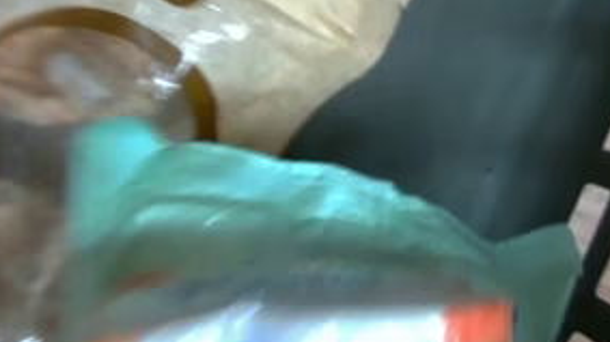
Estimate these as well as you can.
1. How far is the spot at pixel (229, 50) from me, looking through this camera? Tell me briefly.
Estimated at 18.8cm.
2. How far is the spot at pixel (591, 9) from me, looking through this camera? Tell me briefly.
Estimated at 20.0cm.
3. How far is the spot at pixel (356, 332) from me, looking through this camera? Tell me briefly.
Estimated at 7.9cm.
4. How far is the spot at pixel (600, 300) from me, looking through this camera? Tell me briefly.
Estimated at 16.6cm.
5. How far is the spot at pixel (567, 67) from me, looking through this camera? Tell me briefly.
Estimated at 20.2cm.
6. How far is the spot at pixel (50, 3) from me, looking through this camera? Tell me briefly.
Estimated at 17.9cm.
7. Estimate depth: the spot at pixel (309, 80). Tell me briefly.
It's 19.6cm away.
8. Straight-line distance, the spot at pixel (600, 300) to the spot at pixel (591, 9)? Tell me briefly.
8.6cm or so.
